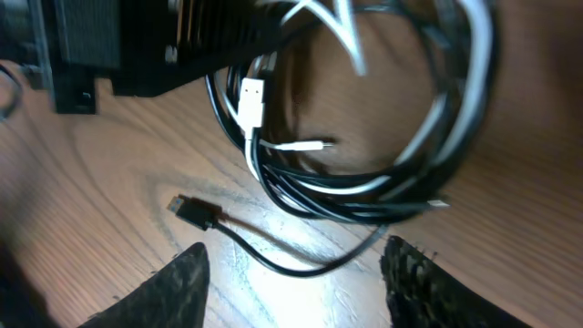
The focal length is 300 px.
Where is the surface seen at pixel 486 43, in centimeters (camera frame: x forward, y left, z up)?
(16.1, -10.9, 6.6)

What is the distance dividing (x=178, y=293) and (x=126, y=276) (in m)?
0.21

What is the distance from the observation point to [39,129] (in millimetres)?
287

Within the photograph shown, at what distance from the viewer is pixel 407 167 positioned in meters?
0.17

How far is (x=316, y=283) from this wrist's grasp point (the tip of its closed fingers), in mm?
108

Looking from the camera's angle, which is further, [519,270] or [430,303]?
[519,270]

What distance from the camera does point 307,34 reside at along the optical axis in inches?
7.96

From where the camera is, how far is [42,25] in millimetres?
87

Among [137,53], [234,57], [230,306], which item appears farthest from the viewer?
[230,306]

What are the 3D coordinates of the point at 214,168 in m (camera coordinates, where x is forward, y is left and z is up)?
(0.221, 0.055, -0.004)

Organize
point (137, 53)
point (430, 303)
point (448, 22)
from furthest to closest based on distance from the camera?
point (448, 22)
point (137, 53)
point (430, 303)

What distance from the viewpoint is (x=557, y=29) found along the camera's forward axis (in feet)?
0.52

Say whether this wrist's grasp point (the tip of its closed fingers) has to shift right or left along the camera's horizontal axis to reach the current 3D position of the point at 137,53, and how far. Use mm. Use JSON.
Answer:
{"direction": "left", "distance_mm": 58}

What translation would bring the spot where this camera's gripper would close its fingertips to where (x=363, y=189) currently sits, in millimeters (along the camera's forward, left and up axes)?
(81, -44, 19)

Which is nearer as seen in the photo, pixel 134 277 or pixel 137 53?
pixel 137 53

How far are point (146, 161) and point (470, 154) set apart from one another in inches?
9.18

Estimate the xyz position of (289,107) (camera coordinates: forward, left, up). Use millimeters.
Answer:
(204, 0, 38)

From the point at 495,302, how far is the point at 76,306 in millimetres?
323

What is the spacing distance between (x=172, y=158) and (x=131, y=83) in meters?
0.12

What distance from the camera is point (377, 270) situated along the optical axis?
0.18 meters

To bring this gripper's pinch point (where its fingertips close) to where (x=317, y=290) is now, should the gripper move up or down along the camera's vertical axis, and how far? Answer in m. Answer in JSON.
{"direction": "down", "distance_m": 0.048}

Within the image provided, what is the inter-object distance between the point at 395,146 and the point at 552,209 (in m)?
0.09

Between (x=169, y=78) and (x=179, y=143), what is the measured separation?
11.0 centimetres

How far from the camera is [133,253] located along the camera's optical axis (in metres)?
0.24

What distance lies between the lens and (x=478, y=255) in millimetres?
163

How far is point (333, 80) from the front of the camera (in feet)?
0.64

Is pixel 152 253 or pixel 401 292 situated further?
pixel 152 253
